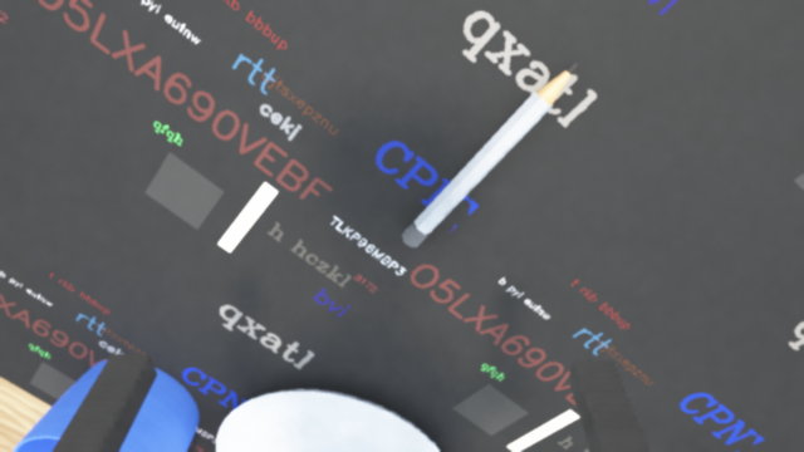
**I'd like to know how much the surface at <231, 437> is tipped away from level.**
30°

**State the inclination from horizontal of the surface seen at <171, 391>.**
84°

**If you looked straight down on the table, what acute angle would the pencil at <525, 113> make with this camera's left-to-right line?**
54°

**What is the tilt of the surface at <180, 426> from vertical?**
4°

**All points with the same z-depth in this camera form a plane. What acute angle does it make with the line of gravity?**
57°

